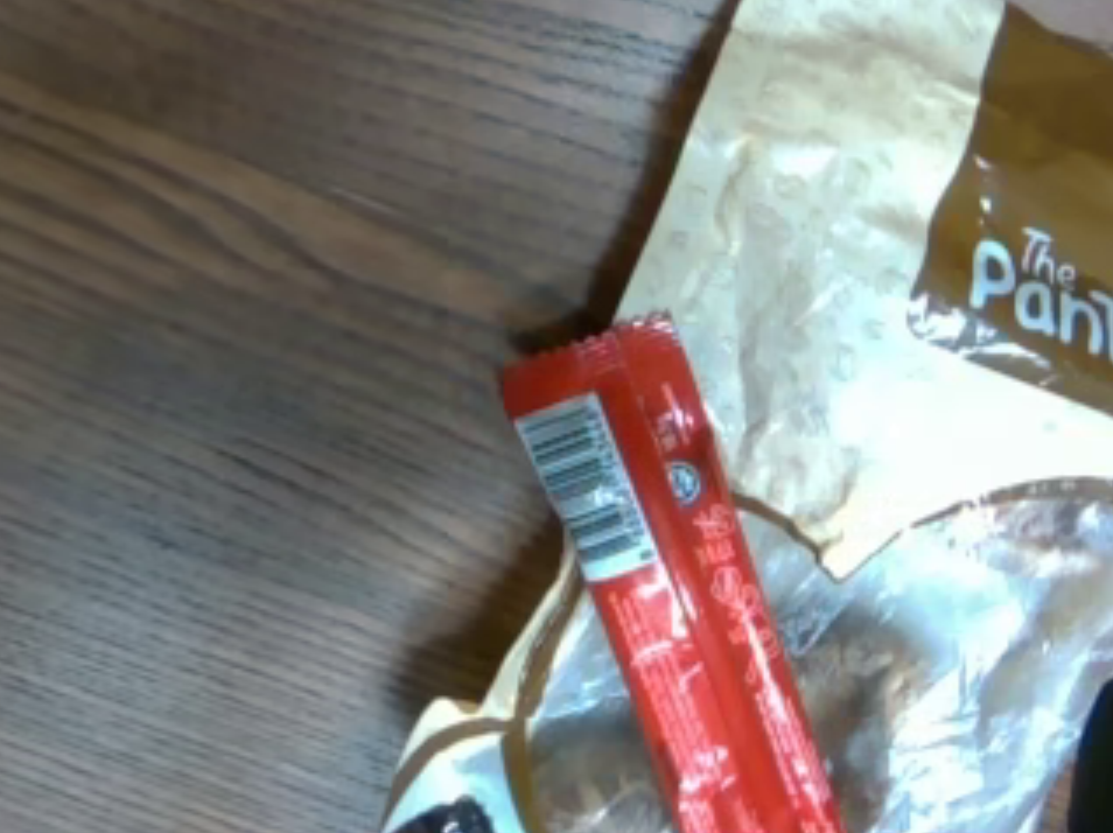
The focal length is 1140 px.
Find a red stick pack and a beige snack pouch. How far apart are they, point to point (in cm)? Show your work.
Red stick pack: pixel (607, 411), depth ≈ 20.2 cm
Beige snack pouch: pixel (1072, 323), depth ≈ 19.2 cm
Gap in the image plane ≈ 7.9 cm
Depth gap = 20.2 − 19.2 = 1.0 cm
Total distance = √(gap in the image plane² + depth gap²) = √(7.9² + 1.0²) = 8.0 cm
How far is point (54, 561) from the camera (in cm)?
23.2
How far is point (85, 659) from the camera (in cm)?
23.9
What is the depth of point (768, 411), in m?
0.20
